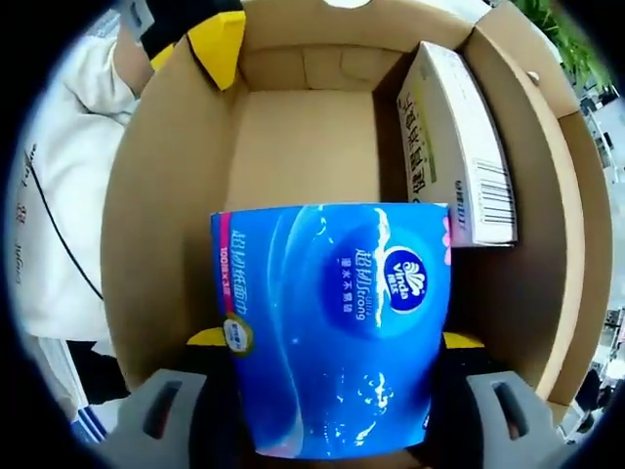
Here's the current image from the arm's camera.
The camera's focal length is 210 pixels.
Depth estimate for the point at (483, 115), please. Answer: 6.4 cm
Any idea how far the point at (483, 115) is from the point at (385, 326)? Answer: 10.3 cm
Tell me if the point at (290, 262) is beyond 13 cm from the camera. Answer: nope
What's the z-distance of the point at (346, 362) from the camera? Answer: 6.1 cm
